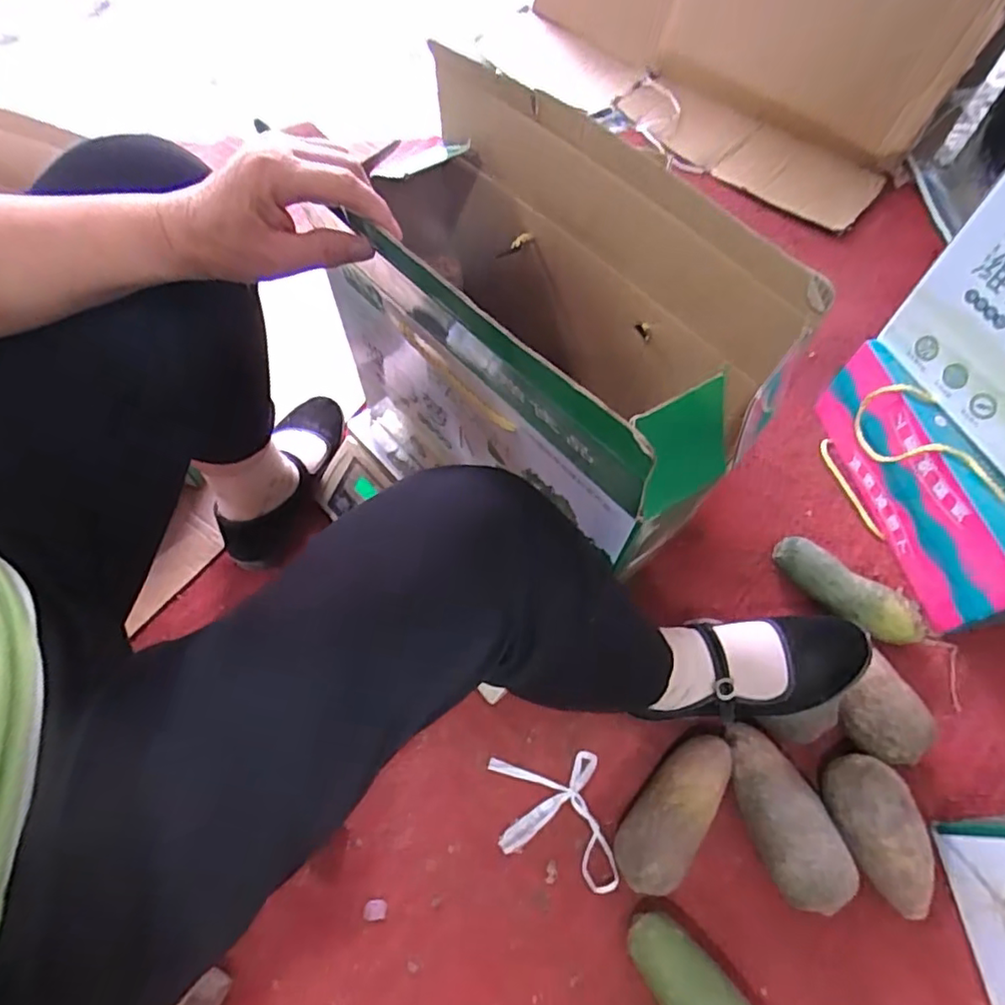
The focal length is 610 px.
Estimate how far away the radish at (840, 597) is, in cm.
69.5
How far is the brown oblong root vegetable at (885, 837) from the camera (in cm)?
57.7
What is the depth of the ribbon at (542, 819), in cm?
60.1
